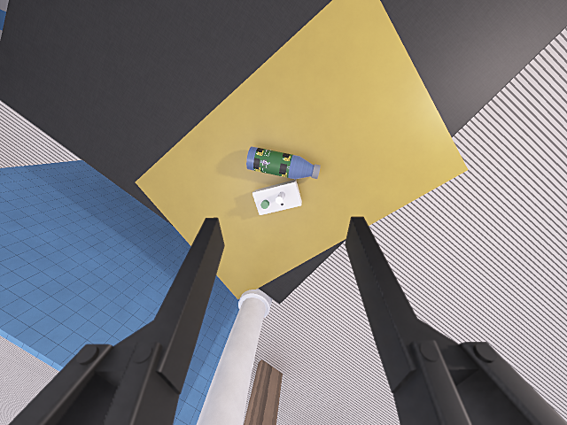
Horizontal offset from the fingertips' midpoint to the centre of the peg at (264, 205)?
0.129 metres
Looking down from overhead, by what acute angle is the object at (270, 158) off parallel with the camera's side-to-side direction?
11°
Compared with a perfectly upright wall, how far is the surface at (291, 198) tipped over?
90°
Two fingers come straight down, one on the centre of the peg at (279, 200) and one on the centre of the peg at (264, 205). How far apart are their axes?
0.043 metres
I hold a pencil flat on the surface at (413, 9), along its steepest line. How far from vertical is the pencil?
90°
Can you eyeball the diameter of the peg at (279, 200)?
0.015 metres
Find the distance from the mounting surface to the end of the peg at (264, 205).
0.014 metres
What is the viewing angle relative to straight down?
20°
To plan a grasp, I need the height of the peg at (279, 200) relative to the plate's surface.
0.045 metres
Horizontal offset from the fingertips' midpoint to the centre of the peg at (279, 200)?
0.089 metres
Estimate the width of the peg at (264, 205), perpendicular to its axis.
0.018 metres
